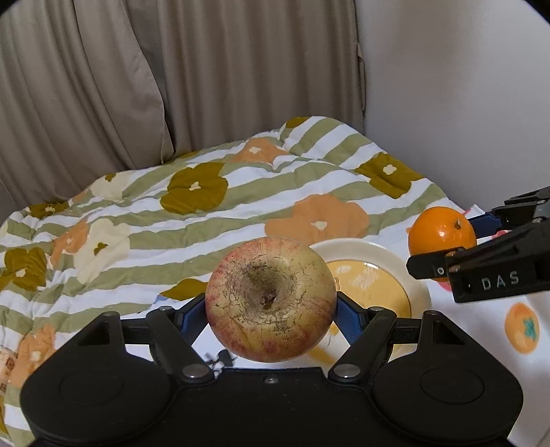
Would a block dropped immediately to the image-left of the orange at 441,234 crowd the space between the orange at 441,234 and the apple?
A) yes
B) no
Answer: A
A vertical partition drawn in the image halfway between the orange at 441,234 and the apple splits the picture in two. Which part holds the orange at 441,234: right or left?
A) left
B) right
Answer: B
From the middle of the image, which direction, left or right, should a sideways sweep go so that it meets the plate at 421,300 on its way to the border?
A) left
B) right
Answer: B
